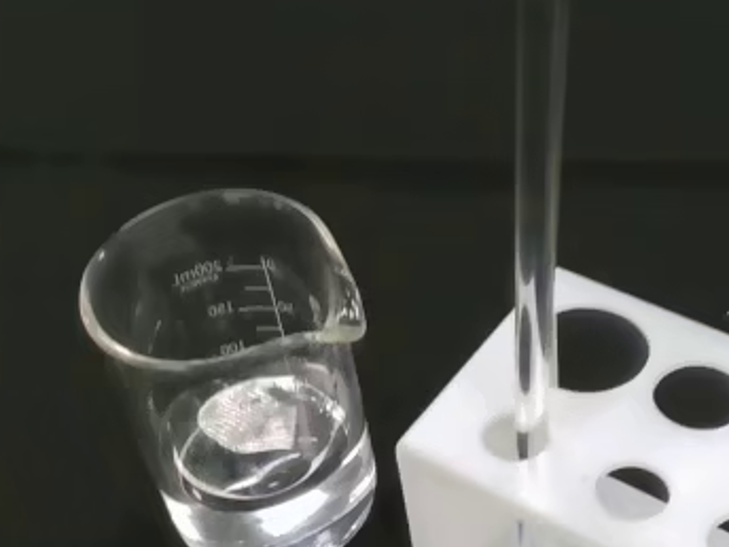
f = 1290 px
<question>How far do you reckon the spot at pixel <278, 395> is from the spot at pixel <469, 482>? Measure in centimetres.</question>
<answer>6.6</answer>
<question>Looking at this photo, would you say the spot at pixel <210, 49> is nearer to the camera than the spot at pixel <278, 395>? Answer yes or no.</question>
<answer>no</answer>
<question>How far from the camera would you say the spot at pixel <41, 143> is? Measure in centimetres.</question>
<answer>55.7</answer>
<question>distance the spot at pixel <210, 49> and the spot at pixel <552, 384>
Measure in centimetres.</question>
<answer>32.8</answer>
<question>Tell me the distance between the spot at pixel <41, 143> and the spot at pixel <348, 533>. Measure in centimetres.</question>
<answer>25.3</answer>
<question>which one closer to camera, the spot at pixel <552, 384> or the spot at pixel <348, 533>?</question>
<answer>spot at pixel <552, 384></answer>
